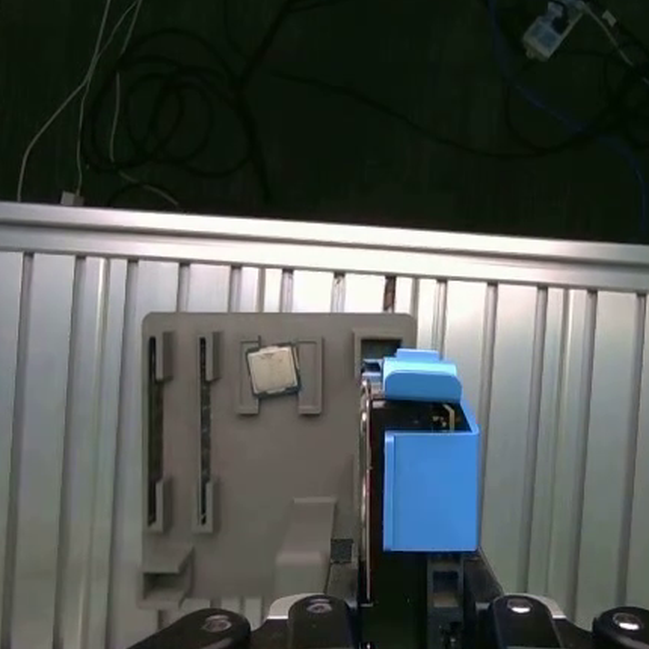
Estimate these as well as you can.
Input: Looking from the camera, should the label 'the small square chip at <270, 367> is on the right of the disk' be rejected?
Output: yes
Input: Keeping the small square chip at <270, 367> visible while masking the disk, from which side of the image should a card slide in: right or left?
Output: right
